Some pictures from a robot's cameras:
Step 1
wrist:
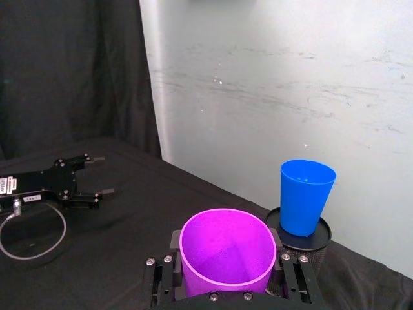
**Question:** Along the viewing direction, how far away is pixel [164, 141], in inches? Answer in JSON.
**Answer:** {"answer_in": 46}

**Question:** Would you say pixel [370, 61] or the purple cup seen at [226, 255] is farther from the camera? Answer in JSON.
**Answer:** {"answer": "pixel [370, 61]"}

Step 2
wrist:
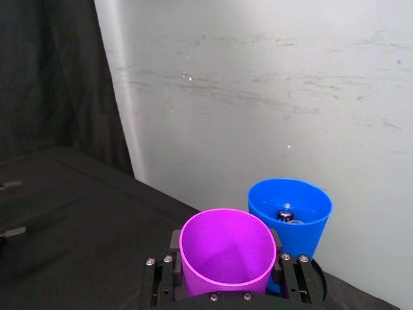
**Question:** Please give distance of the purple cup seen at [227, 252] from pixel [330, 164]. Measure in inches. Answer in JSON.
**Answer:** {"answer_in": 20}

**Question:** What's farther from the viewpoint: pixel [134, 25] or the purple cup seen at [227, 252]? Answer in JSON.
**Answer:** {"answer": "pixel [134, 25]"}

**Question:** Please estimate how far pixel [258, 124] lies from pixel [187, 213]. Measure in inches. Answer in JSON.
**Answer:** {"answer_in": 13}

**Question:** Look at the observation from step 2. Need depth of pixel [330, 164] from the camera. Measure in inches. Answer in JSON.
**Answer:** {"answer_in": 23}

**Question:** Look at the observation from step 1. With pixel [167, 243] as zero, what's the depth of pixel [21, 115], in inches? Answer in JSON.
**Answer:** {"answer_in": 12}

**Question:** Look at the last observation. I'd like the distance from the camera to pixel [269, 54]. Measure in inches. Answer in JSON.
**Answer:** {"answer_in": 23}

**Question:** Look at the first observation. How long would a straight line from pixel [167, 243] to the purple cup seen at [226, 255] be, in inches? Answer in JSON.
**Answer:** {"answer_in": 11}

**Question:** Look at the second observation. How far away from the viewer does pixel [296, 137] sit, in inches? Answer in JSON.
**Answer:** {"answer_in": 24}

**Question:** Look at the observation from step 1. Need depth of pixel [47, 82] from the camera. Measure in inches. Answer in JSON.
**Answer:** {"answer_in": 30}

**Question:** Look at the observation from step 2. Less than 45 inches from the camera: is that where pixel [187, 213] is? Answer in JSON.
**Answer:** {"answer": true}

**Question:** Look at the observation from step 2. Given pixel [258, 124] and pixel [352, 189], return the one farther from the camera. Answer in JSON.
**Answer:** {"answer": "pixel [258, 124]"}

